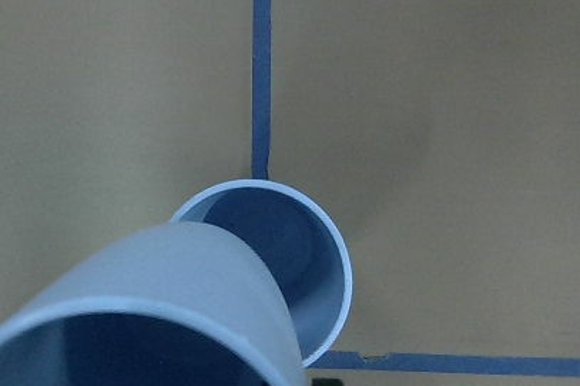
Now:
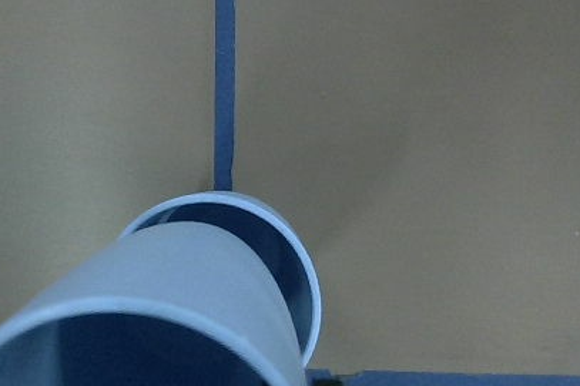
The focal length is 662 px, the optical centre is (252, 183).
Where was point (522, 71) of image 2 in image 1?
[538, 73]
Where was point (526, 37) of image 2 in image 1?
[542, 41]
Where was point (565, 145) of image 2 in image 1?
[579, 142]
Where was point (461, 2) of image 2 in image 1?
[480, 9]
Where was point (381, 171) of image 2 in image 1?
[406, 166]
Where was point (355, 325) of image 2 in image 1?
[383, 310]
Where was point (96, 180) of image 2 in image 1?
[143, 175]
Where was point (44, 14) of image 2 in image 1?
[97, 24]
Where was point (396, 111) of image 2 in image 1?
[421, 111]
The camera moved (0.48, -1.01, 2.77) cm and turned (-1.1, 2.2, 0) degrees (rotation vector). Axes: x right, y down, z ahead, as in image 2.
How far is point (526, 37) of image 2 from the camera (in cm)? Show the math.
In image 1: (542, 41)
Lens distortion: small
Corrected for the turn = (542, 41) rotated by (1.1, -2.2, 0) degrees = (513, 30)
Shift in x = 513 - 526 = -13 px
Pixels from centre = 513 - 252 = 261 px
Depth = (focal length × move right - pixels from centre × move ahead) / shift = (662 × 0.48 - 261 × 2.77) / (-13) = (317.76 - 722.97) / (-13) = -405.21 / (-13) = 31.2 cm
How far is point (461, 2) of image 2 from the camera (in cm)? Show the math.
In image 1: (480, 9)
Lens distortion: small
Corrected for the turn = (480, 9) rotated by (1.1, -2.2, 0) degrees = (453, -2)
Shift in x = 453 - 461 = -8 px, too small to triangulate
Estimated depth ≈ 31.7 cm
